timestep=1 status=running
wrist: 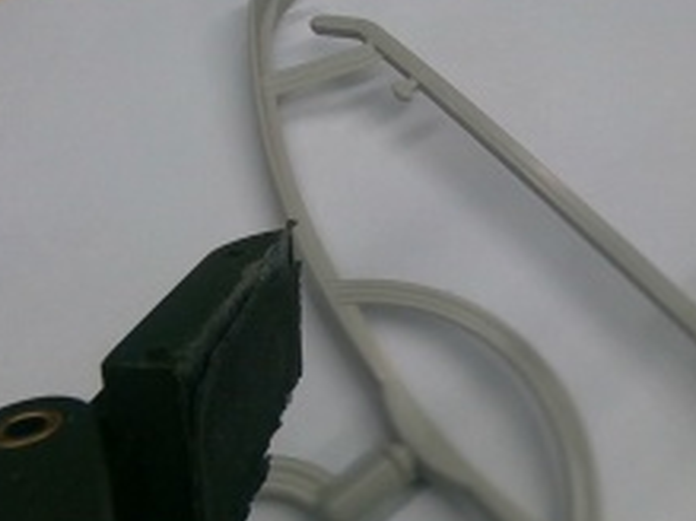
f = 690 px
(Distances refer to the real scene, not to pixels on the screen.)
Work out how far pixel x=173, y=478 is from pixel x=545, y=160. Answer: Roughly 9.9 inches
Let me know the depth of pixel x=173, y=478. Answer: Roughly 2.9 inches
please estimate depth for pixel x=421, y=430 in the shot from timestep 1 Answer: Roughly 8.9 inches
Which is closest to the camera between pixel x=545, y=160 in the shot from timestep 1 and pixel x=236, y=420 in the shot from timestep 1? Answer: Pixel x=236, y=420 in the shot from timestep 1
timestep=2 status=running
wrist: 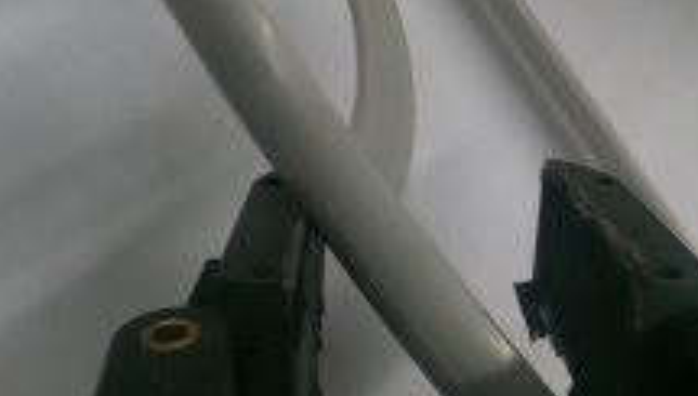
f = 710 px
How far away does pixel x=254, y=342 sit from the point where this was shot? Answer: Roughly 2.9 inches
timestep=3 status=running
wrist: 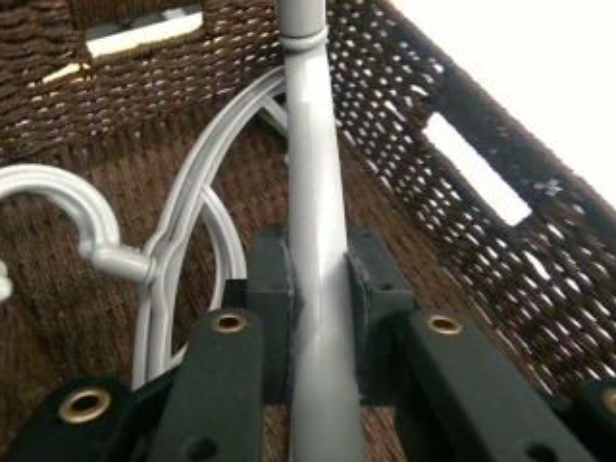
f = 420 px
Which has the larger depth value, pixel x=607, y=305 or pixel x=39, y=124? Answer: Pixel x=39, y=124
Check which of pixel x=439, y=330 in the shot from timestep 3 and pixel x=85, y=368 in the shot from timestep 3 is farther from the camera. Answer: Pixel x=85, y=368 in the shot from timestep 3
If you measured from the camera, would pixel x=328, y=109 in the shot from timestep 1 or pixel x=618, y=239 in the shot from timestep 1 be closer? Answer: Pixel x=618, y=239 in the shot from timestep 1
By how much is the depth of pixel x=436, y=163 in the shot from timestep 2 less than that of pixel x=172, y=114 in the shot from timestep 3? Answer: 6.8 inches
